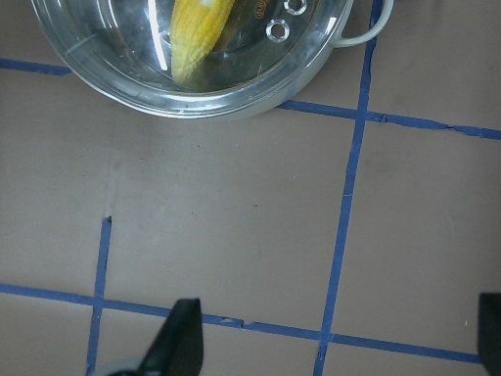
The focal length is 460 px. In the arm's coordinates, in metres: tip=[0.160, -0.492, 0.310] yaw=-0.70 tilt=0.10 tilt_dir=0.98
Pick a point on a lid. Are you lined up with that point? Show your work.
Lid: pixel (106, 23)
Spot straight below the gripper: (319, 192)
Error right in the picture ≈ -0.180 m
Error up in the picture ≈ 0.159 m
Picture right, in the arm's axes = (cos(yaw), sin(yaw)) = (cos(-0.70), sin(-0.70)) = (0.765, -0.644)
Picture up, in the arm's axes = (-sin(yaw), cos(yaw)) = (0.644, 0.765)
Move = error right × picture right + error up × picture up = -0.180 × (0.765, -0.644) + 0.159 × (0.644, 0.765) = (-0.035, 0.238) m
Target = tip + move = (0.160, -0.492) + (-0.035, 0.238) = (0.125, -0.254) m
Distance to move = √((-0.035)² + 0.238²) = 0.241 m
Lined up (within 0.02 m)? 0.241 ≥ 0.02, so no
